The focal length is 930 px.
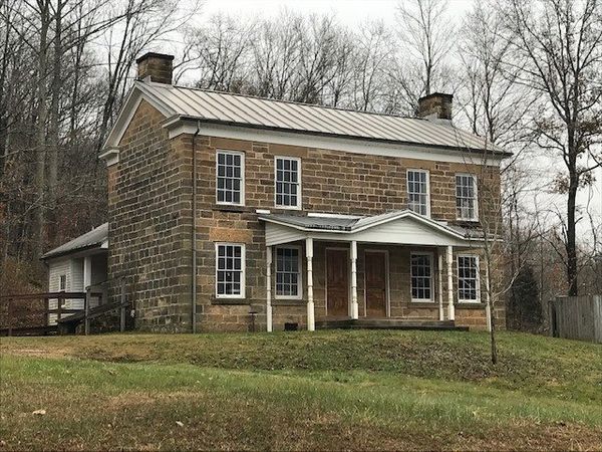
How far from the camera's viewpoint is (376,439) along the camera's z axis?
1061 centimetres

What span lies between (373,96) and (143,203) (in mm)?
28919

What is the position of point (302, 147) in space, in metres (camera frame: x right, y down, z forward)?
(0.05, -2.40, 28.23)

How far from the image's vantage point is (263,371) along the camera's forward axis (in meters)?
18.9

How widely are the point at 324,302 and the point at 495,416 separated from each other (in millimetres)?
14983

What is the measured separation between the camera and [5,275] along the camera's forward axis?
119 feet

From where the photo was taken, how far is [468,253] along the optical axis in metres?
30.8

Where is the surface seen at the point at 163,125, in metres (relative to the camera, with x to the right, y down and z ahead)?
(-4.07, -2.97, 27.27)

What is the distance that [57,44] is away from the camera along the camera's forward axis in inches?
1588

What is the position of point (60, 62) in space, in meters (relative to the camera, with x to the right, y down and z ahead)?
(-10.58, -7.18, 40.75)

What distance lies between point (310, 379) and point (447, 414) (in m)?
5.28

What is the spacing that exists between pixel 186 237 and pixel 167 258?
1.10 metres

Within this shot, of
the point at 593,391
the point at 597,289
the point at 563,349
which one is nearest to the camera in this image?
the point at 593,391

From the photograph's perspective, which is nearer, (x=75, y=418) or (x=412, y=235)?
(x=75, y=418)

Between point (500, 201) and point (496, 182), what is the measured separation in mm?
1734

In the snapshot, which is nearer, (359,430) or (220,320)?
(359,430)

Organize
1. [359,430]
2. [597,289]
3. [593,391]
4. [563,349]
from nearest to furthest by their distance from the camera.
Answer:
[359,430], [593,391], [563,349], [597,289]

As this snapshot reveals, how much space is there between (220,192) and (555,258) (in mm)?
44445

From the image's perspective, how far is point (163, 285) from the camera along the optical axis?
87.3ft

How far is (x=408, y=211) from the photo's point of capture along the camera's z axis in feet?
89.3

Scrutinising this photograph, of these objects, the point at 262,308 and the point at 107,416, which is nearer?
the point at 107,416

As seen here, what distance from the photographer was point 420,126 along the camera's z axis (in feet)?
109

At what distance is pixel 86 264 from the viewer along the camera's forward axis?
32.3 metres
